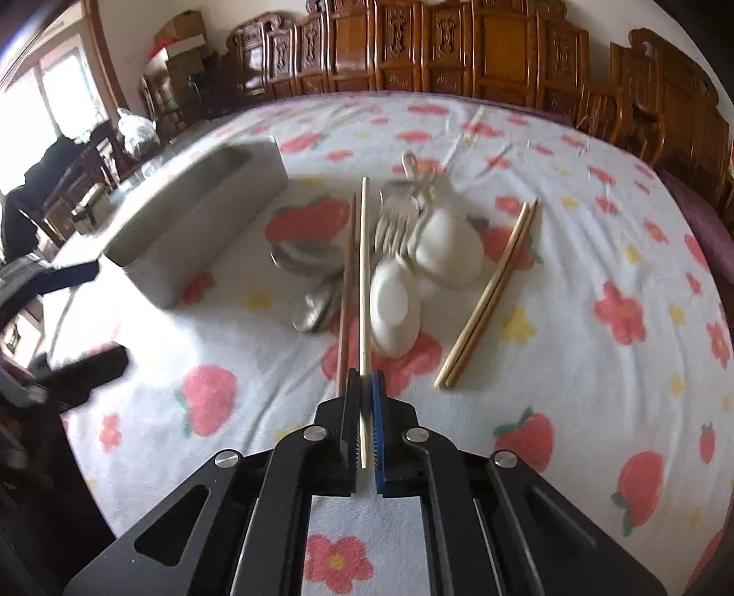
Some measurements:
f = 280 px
The spot at (361, 338) sits 14.4 cm from the camera.
The depth of the spot at (592, 192) is 23.0 cm.
Ranking the spot at (439, 121) and the spot at (278, 98) by depth, the farther comes out as the spot at (278, 98).
The spot at (395, 295) has a depth from the camera of 15.9 cm.
The distance from the camera to the spot at (430, 227) comes out to 17.7 cm.
The spot at (435, 297) has a depth from the camera of 17.4 cm.
The distance from the spot at (278, 98) to the spot at (395, 295) is 170.5 cm.
